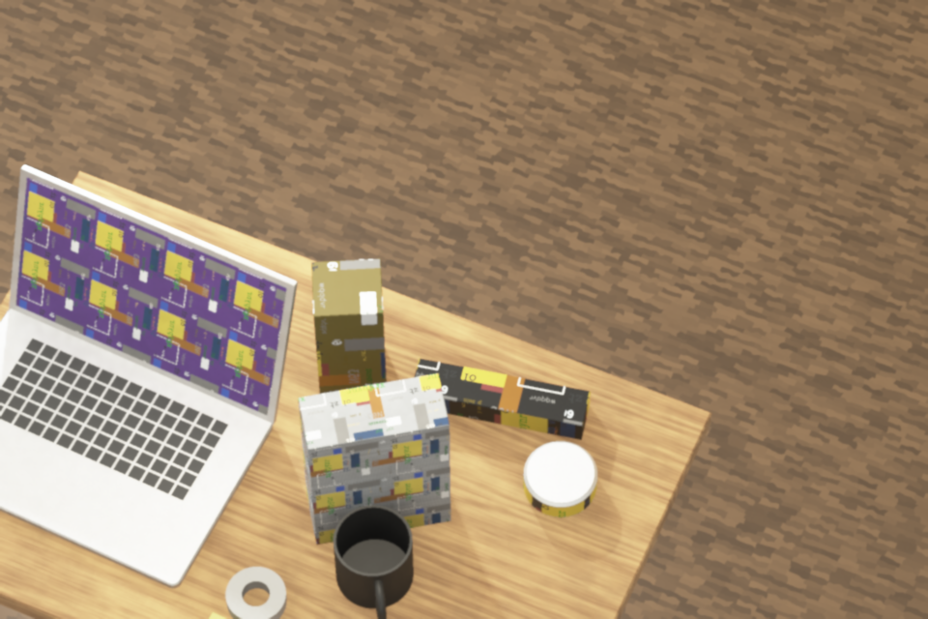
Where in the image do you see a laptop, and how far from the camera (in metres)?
[131,378], 4.152 metres

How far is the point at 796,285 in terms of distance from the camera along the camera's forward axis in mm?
5281

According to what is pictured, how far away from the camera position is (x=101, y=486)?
4.08m

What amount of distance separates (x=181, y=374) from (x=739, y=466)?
4.062ft

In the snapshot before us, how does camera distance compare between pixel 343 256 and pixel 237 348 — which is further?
pixel 343 256

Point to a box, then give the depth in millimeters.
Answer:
[377, 453], 3892 millimeters

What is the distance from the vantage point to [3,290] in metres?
5.28

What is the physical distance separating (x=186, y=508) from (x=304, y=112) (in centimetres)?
147.5

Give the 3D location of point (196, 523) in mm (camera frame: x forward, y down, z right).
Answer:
(4055, 246, -306)

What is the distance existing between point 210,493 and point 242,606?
0.15 m

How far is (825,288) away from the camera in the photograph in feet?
17.32

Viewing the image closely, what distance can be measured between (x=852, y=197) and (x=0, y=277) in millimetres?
1289

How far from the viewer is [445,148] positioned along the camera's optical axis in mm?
5406

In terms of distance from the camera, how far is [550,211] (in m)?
5.35

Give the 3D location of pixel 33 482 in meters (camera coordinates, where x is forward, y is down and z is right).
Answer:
(4.083, 0.199, -0.497)

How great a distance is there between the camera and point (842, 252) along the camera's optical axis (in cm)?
530.9

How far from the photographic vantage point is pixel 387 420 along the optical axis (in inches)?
152.42

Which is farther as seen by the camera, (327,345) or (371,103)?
(371,103)

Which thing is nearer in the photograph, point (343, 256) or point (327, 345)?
point (327, 345)
